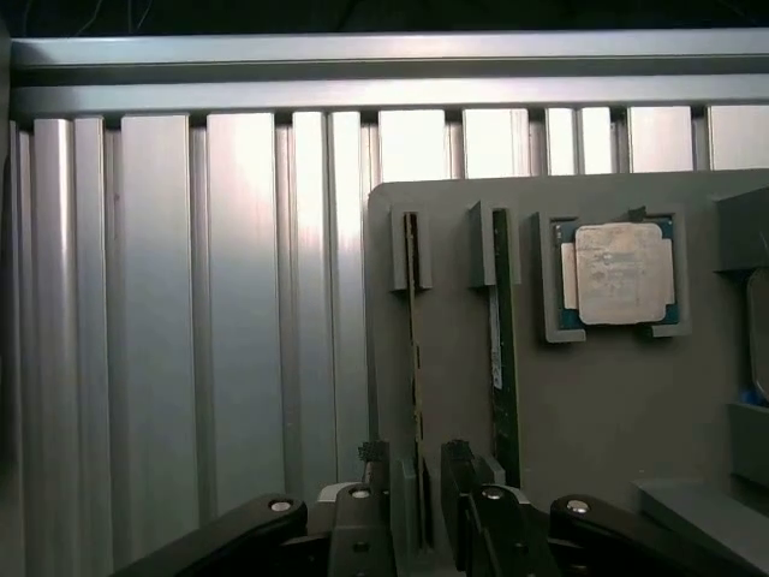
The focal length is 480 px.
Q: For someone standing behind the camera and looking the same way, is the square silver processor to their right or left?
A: Right.
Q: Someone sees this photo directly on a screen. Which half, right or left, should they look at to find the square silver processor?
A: Right.
